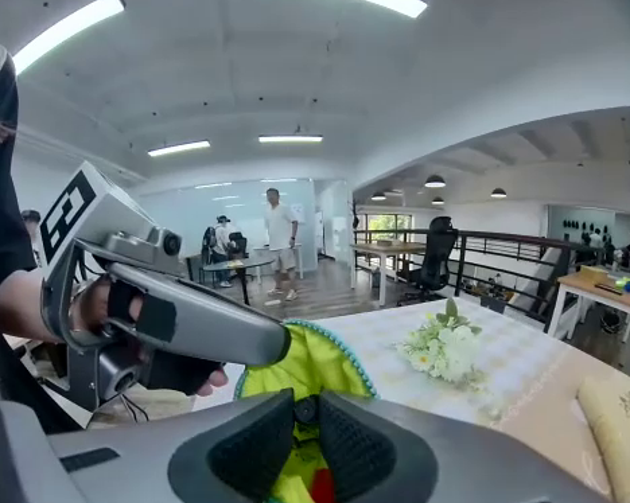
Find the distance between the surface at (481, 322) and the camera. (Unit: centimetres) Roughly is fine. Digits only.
44
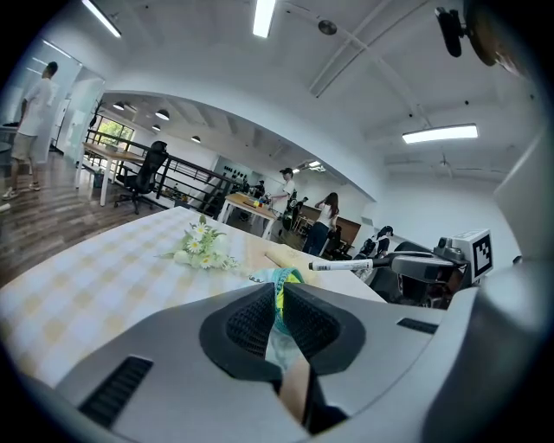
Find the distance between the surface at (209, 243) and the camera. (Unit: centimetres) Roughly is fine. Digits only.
30
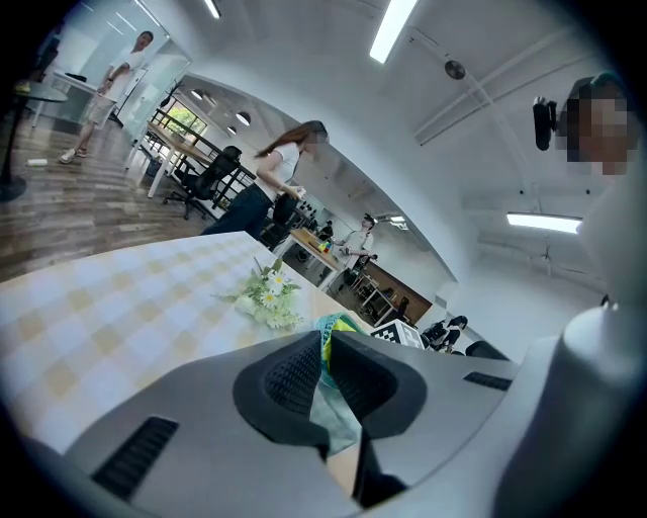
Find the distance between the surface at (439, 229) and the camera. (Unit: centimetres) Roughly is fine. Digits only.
247
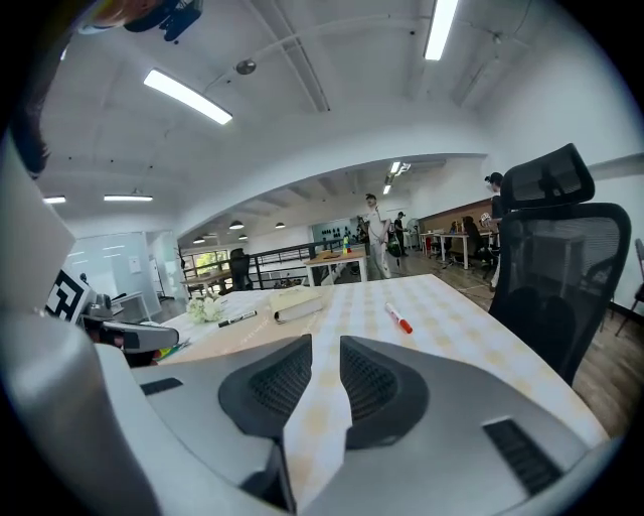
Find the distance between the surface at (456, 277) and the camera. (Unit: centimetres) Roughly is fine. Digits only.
230
